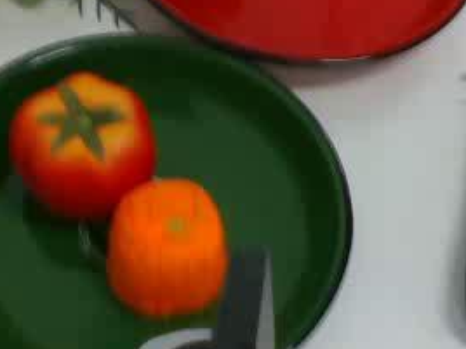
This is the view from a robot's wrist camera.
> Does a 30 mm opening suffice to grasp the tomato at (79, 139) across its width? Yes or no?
No
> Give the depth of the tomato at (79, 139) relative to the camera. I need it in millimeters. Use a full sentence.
Looking through the camera, the tomato at (79, 139) is about 520 mm away.
